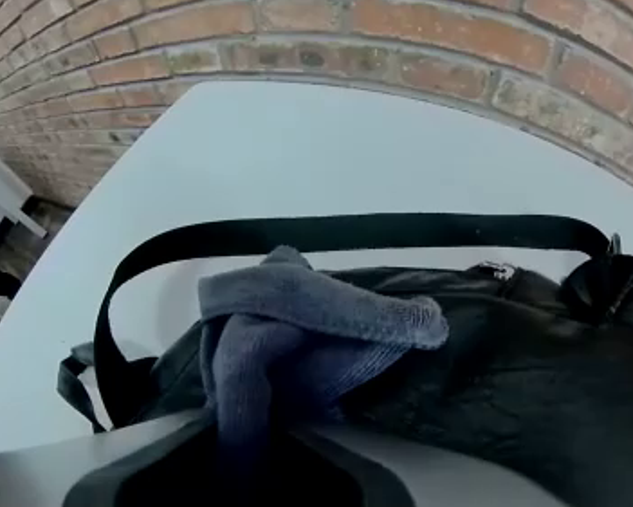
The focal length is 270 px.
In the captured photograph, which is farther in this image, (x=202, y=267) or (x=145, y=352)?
(x=202, y=267)

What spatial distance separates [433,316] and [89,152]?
3.306 ft

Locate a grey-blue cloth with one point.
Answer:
(293, 325)

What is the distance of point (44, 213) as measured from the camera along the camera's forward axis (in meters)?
1.220

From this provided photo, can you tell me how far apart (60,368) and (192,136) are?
29.8cm

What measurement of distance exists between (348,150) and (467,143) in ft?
0.456

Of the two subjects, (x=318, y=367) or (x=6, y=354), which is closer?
(x=318, y=367)

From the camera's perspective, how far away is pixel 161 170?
10.81 inches

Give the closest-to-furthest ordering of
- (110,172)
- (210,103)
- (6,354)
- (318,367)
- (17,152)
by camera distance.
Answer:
1. (318,367)
2. (6,354)
3. (110,172)
4. (210,103)
5. (17,152)

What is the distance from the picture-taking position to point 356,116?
1.043ft

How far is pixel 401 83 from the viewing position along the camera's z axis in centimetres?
33.5

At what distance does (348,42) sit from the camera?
1.010 ft

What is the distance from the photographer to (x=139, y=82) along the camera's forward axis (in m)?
0.415

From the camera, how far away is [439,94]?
330mm

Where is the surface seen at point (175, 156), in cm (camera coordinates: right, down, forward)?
(-16.2, -12.1, 28.7)

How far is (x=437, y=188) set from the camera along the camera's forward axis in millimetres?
256

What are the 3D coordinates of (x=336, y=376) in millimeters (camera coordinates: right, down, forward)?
(9, 49, 105)

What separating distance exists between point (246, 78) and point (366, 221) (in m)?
0.326
